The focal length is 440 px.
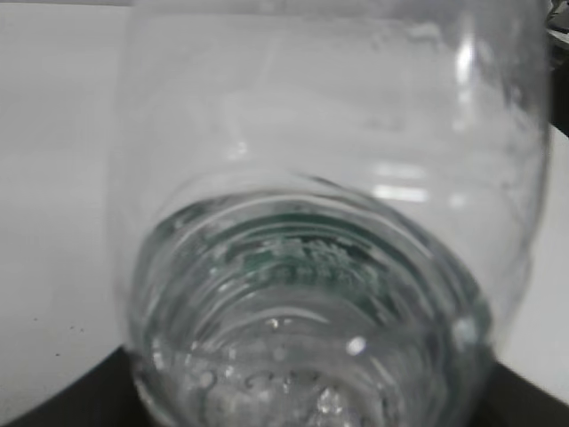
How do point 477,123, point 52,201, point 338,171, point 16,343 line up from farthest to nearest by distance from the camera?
1. point 477,123
2. point 338,171
3. point 52,201
4. point 16,343

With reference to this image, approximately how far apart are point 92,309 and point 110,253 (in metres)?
0.033

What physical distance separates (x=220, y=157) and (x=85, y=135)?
9.1 centimetres

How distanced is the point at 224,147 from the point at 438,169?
0.148 metres

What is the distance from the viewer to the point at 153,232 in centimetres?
22.4

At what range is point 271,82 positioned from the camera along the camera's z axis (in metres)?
0.372

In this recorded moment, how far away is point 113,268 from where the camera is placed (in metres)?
0.204

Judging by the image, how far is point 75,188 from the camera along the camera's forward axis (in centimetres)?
24.9

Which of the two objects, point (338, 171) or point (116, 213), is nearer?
point (116, 213)

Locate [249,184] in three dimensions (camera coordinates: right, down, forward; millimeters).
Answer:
(-22, -9, 271)

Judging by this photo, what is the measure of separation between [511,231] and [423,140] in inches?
4.01

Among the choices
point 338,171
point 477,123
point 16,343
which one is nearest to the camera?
point 16,343

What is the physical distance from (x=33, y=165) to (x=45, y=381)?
0.150 metres

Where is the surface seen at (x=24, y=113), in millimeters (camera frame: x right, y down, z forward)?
(-186, -61, 315)

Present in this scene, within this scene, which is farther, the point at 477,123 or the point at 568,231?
the point at 477,123

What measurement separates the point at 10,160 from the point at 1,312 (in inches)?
4.79

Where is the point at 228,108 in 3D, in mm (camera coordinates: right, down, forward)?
(-44, -71, 342)

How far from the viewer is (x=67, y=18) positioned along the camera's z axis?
1.636ft

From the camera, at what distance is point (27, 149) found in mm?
277

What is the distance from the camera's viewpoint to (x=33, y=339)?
171 millimetres

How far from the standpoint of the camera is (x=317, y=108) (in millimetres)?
352

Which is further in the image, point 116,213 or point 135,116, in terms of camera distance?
point 135,116

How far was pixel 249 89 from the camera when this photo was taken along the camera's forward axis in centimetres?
36.2
